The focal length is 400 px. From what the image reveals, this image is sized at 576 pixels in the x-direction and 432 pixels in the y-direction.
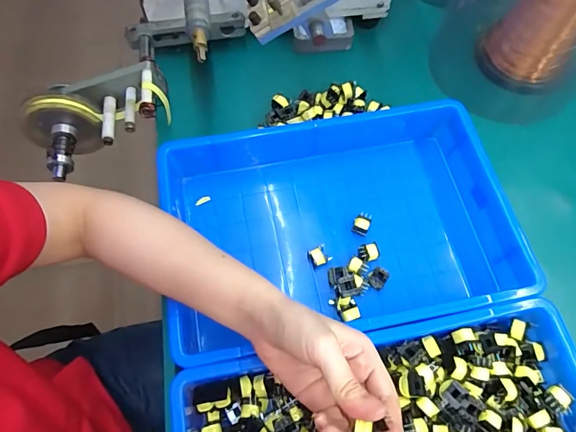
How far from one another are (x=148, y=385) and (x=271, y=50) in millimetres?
500

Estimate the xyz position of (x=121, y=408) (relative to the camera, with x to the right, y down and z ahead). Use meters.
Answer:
(-0.210, 0.243, 0.499)

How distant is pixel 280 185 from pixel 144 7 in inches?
11.64

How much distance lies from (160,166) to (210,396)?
0.820 ft

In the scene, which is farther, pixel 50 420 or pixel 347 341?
pixel 50 420

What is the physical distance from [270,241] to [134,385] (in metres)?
0.266

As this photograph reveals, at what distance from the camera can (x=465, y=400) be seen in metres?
0.351

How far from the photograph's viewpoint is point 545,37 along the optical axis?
52.5 centimetres

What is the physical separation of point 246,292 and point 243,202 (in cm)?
19.2

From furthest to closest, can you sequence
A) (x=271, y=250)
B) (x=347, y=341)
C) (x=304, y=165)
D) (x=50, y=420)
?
(x=304, y=165)
(x=271, y=250)
(x=50, y=420)
(x=347, y=341)

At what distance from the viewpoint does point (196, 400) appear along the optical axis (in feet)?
1.204

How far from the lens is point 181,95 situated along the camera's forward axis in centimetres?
65.1

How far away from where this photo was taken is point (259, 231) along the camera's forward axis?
470 mm

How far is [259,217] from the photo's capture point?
0.479m

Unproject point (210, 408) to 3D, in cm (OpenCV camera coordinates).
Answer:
(-7.3, 18.0, 37.1)

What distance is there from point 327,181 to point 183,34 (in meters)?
0.287

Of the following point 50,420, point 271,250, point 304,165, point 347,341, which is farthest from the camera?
point 304,165

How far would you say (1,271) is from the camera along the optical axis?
11.41 inches

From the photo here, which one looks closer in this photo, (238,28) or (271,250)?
(271,250)

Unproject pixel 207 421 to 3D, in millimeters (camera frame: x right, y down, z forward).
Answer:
(-76, 194, 375)

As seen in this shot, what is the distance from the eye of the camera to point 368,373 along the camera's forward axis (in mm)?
282

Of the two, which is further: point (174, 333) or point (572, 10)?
point (572, 10)

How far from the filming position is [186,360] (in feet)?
1.179
